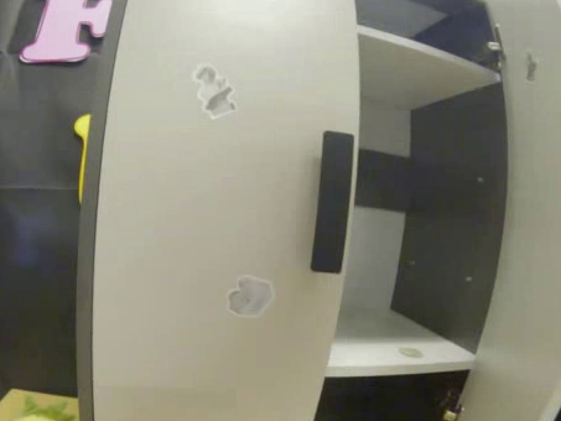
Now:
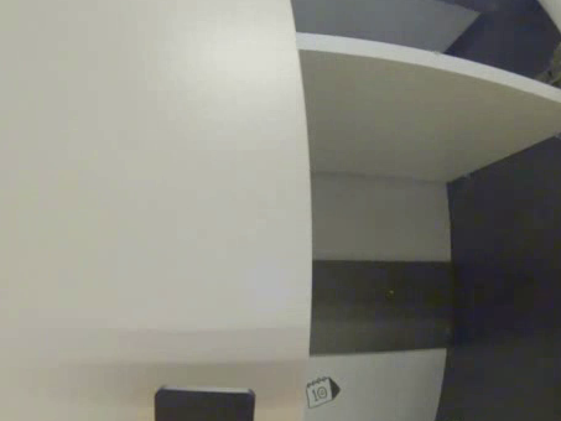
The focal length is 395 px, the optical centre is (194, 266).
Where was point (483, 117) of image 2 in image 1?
[435, 74]
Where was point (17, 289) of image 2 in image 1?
[252, 107]
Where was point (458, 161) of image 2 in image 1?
[420, 98]
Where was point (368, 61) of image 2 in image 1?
[380, 41]
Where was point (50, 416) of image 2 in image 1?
[261, 159]
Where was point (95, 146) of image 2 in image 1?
[284, 60]
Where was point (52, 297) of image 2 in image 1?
[268, 111]
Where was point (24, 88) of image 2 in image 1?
[248, 28]
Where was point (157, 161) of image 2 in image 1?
[308, 70]
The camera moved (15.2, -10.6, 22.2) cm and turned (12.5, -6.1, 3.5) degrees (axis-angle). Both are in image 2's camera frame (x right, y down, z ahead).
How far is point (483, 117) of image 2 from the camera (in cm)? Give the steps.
Same point in image 1: (435, 74)
Lens distortion: too large to triangulate
Estimated depth: about 22.1 cm
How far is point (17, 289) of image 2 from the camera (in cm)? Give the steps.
Same point in image 1: (252, 107)
Lens distortion: too large to triangulate
Estimated depth: about 14.2 cm
